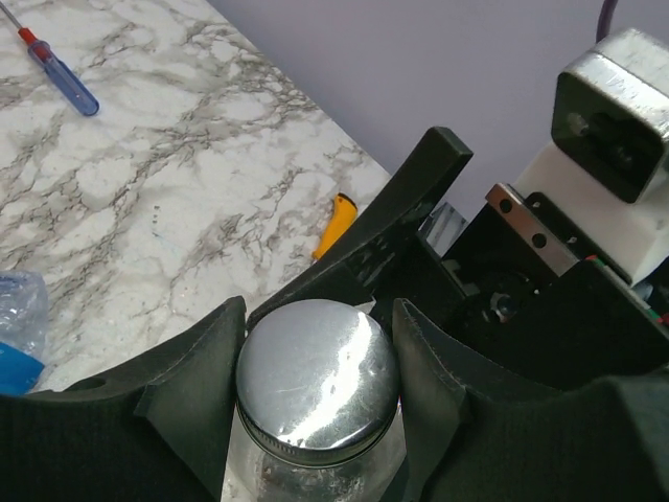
Query: Which of the two, the spot at (641, 228) or the spot at (332, 88), is further from the camera? Tell me briefly.
Result: The spot at (332, 88) sits farther back.
Query: Depth to the spot at (445, 417), please. Tell me briefly.
Result: Looks like 7.5 centimetres.
Query: Based on this photo, what's the distance between the spot at (332, 88) and the spot at (127, 52)? Tell me briefly.
Result: It's about 32.9 centimetres.
Query: Say whether the spot at (354, 218) sits closer to the lens than the spot at (361, 136) does. Return a boolean.
Result: True
Query: Estimate the true distance between the spot at (445, 417) and the spot at (354, 218). Tell me briefly.
Result: Close to 52.5 centimetres.
Query: How far do you reckon the spot at (361, 136) is from the spot at (518, 101)? Tell me briefly.
Result: Roughly 26.9 centimetres in a straight line.
Query: For this image, determine the depth of the spot at (518, 101). Tell me briefly.
Result: It's about 60.5 centimetres away.
Query: depth from camera for the spot at (127, 52)
Tell me briefly.
Result: It's roughly 54.6 centimetres from the lens.
